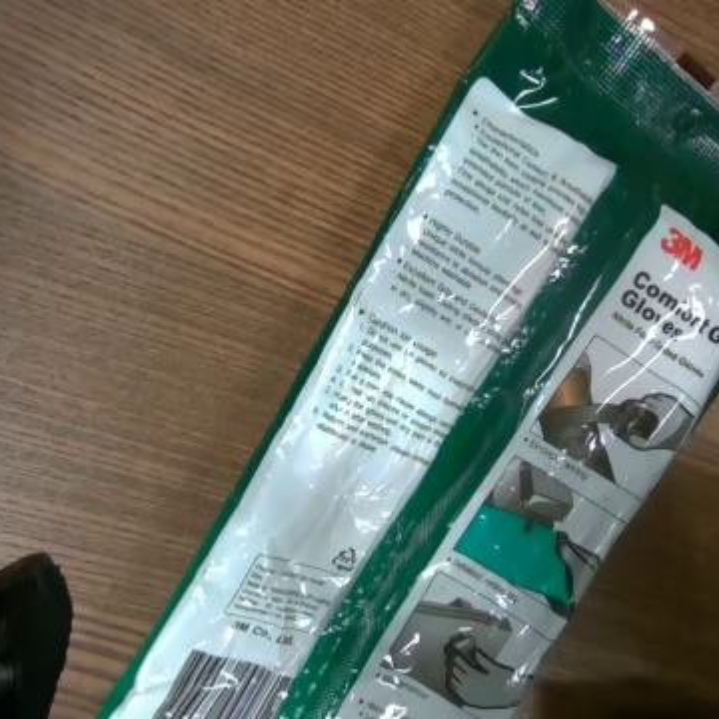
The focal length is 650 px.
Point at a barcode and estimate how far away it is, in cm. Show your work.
Position in the image: (226, 688)
Opposite edges: (176, 685), (290, 685)
Apparent span = 290 - 176 = 114 px
True span ~ 3.6 cm
Depth = focal length * true span / apparent span = 650 * 3.6 / 114 = 20.5 cm
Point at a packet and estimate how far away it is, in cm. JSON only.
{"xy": [590, 248], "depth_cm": 20.2}
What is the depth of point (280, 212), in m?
0.197
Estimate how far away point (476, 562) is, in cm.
21.7
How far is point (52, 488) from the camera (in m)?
0.199
